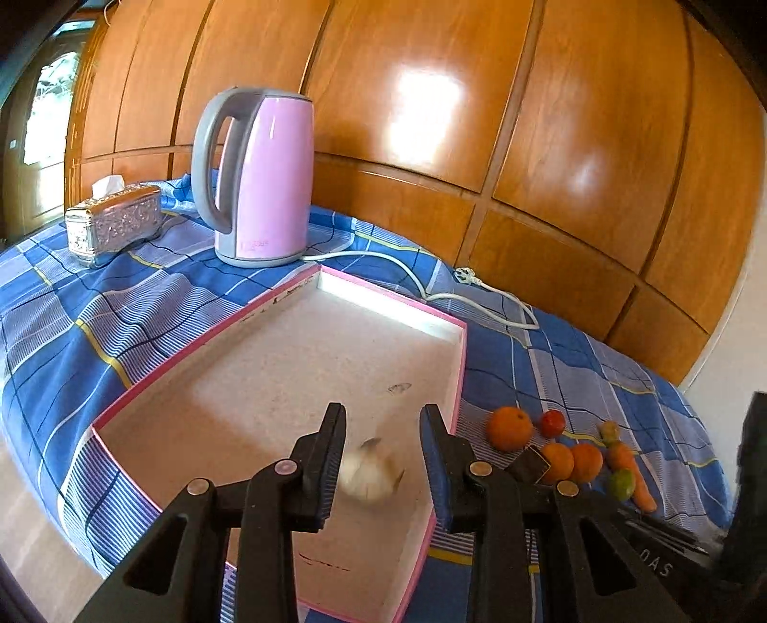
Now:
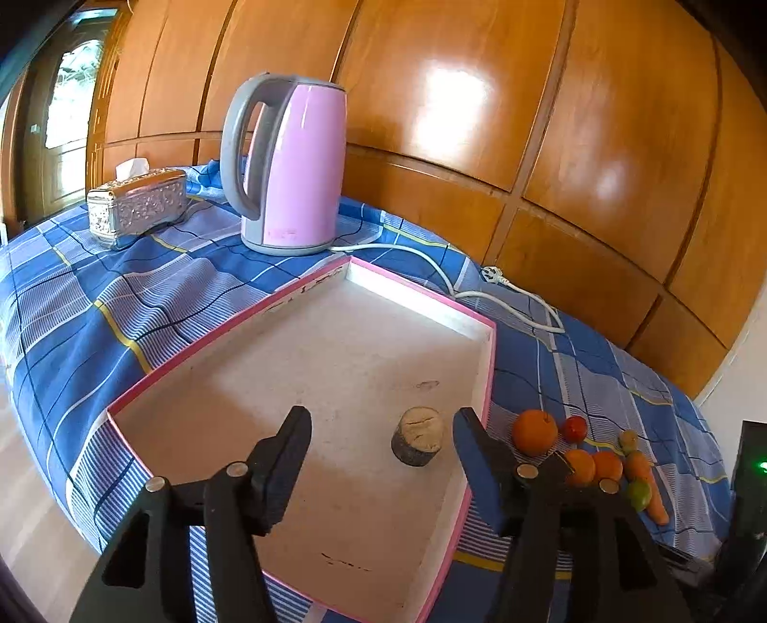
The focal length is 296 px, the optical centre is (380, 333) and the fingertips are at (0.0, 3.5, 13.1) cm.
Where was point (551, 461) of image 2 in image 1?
[525, 456]
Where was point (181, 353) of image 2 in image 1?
[159, 368]
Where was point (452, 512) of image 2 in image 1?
[425, 510]
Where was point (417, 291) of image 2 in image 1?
[388, 296]
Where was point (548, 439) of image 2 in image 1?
[523, 434]
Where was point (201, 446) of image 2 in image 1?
[182, 457]
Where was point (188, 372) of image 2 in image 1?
[167, 385]
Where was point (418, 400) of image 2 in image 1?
[391, 403]
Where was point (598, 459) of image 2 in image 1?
[577, 451]
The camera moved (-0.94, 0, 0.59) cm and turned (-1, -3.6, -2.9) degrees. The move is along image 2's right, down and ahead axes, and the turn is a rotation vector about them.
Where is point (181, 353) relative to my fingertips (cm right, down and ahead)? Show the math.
Match in image 1: (159, 368)
Lens distortion: too large to triangulate
Depth: about 15.8 cm
Right of the camera: about -12.8 cm
Down from the camera: about 1.3 cm
From the fingertips = (right, down, depth) - fingertips = (-12.8, 1.3, 15.8) - (0.0, 3.5, 13.1) = (-12.8, -2.2, 2.7) cm
Between the fingers? no
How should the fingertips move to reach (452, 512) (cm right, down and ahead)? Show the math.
Match in image 1: (425, 510)
Lens distortion: too large to triangulate
Depth: about 13.7 cm
Right of the camera: about 3.9 cm
Down from the camera: about 9.7 cm
From the fingertips = (right, down, depth) - fingertips = (3.9, 9.7, 13.7) - (0.0, 3.5, 13.1) = (3.9, 6.2, 0.6) cm
Between the fingers? no
